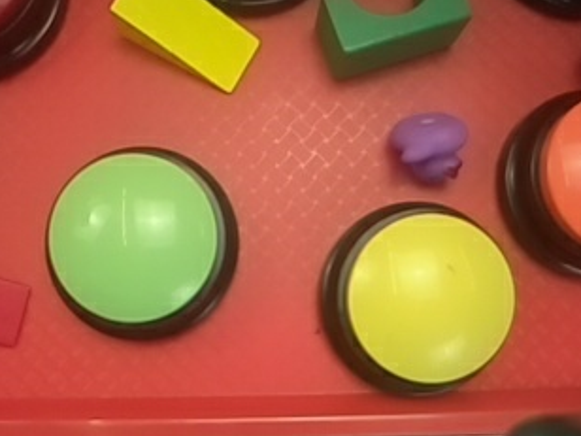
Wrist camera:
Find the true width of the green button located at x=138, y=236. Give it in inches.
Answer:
3.1 inches.
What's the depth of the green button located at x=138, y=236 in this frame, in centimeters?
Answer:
25.5 centimeters.
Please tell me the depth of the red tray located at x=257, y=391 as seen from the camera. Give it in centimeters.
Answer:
28.8 centimeters.
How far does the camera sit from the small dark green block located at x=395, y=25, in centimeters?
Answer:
26.4 centimeters.
